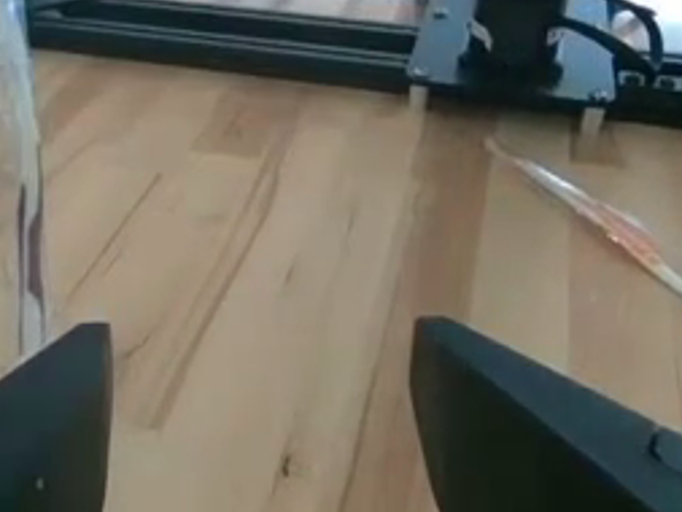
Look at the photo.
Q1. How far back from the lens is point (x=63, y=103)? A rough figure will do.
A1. Approx. 22 inches

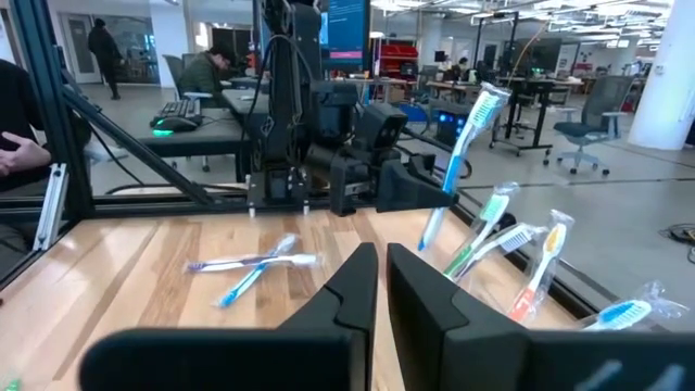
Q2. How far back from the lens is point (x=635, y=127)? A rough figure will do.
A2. Approx. 203 inches

